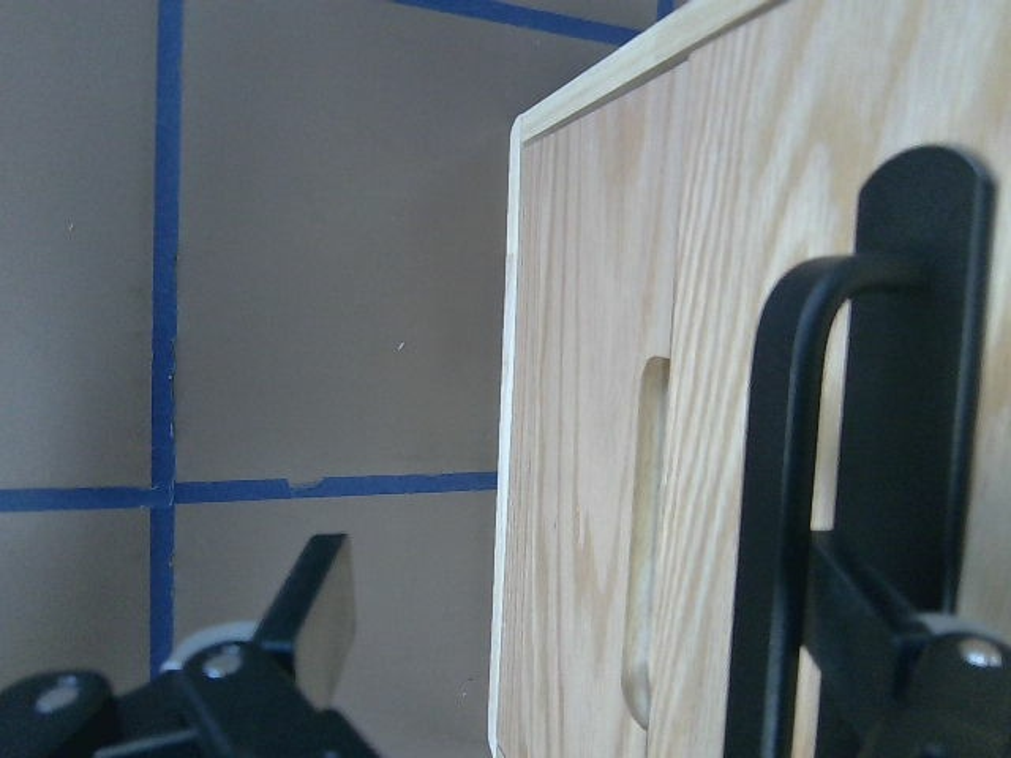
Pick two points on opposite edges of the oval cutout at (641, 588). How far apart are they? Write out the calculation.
True size ≈ 12.1 cm
Edges: (634, 717), (655, 357)
Apparent size = sqrt((655 - 634)^2 + (717 - 357)^2) = 361 px
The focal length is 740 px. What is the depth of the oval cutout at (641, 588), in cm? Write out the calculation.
Depth = focal length * true size / apparent size = 740 * 12.1 / 361 = 24.8 cm
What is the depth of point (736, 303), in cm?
19.3
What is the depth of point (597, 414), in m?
0.277
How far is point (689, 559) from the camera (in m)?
0.211
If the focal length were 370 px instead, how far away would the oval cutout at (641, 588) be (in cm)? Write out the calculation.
Depth = focal length * true size / apparent size = 370 * 12.1 / 361 = 12.4 cm
